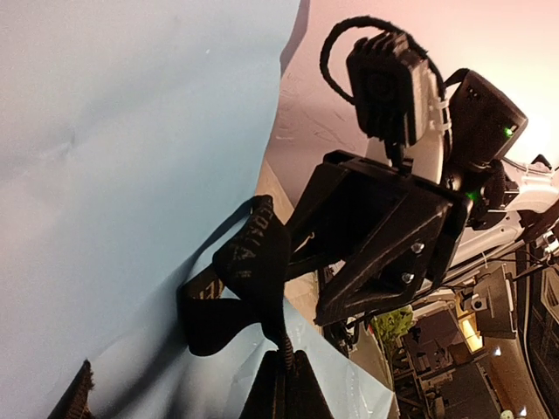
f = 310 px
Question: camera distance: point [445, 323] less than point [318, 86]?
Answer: no

